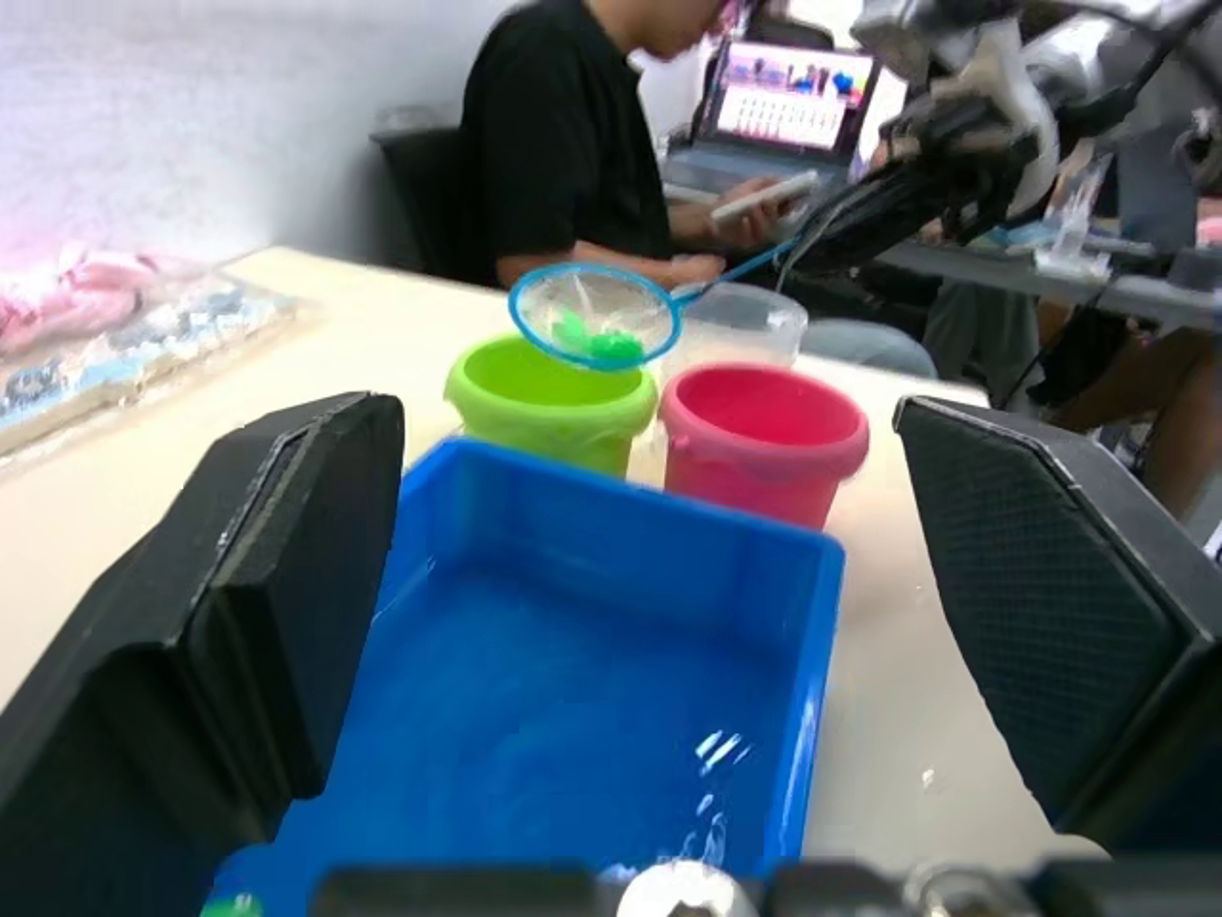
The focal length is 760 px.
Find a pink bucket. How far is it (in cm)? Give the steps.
Location: (753, 463)
Edge pixels: (661, 413), (860, 465)
Size in the image = √((860 − 661)² + (465 − 413)²) = 206 px
Real size ≈ 10.4 cm
Distance = focal length × real size / size in the image = 760 × 10.4 / 206 = 38.4 cm
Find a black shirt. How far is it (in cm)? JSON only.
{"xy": [554, 119], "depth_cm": 96.0}
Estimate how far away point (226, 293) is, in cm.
64.0
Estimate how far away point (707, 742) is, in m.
0.299
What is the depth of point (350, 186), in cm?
92.1
